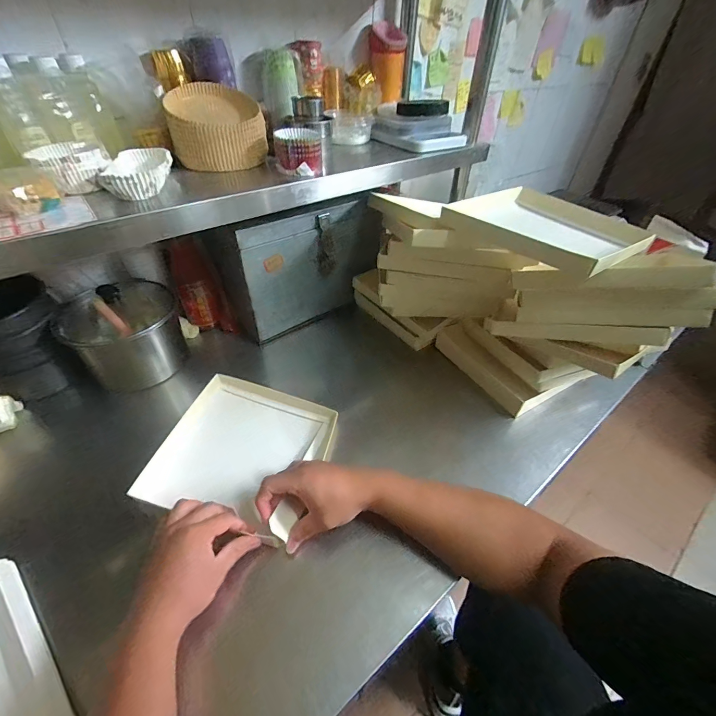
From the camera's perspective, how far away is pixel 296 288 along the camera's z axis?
71.9 cm

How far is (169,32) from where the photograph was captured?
585 mm

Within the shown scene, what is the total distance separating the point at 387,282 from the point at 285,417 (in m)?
0.299

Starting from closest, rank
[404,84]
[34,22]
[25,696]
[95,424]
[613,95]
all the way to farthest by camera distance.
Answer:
[25,696] → [34,22] → [95,424] → [404,84] → [613,95]

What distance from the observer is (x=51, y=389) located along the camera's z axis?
2.086 feet

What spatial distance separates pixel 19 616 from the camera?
385mm

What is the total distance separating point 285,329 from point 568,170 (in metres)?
1.693

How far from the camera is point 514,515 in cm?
41.8

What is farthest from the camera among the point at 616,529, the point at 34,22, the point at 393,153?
the point at 616,529

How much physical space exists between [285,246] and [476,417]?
1.537 ft

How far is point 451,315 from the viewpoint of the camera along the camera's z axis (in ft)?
2.302

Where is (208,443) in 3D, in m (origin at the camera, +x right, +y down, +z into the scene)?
(-0.233, 0.133, 0.544)

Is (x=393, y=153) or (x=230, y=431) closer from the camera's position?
(x=230, y=431)

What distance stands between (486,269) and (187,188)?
0.517 metres

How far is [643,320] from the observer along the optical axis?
1.564 feet

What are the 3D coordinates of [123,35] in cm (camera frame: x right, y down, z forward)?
(-37.4, -51.3, 55.8)

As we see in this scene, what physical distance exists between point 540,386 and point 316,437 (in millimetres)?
385

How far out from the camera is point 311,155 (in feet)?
1.846

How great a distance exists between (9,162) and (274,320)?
1.442ft

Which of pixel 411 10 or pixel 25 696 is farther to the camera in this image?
pixel 411 10

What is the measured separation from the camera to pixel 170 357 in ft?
2.220

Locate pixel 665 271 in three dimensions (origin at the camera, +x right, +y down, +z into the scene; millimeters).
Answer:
(373, -105, 425)

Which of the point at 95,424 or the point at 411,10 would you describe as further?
the point at 411,10
